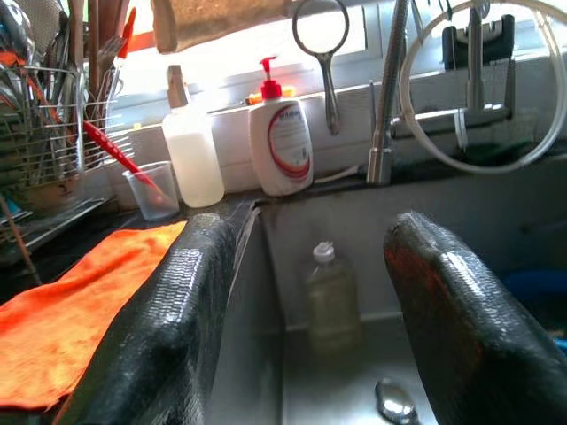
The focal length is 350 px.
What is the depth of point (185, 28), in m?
0.50
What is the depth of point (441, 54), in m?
0.53
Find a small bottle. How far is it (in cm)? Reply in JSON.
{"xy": [335, 328], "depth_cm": 50.8}
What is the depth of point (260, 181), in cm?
52.1
